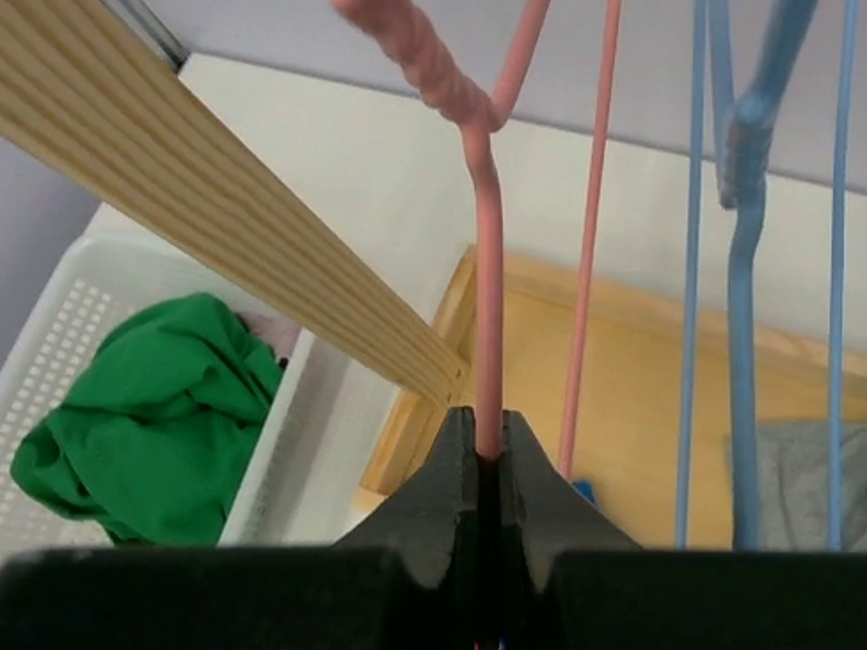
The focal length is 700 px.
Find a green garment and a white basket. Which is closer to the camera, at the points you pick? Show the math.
Green garment: at (144, 450), depth ≈ 52.6 cm
White basket: at (109, 276), depth ≈ 63.3 cm
Depths: 52.6 < 63.3
Answer: green garment
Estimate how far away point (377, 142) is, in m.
0.718
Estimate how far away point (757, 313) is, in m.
0.582
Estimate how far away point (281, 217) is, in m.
0.303
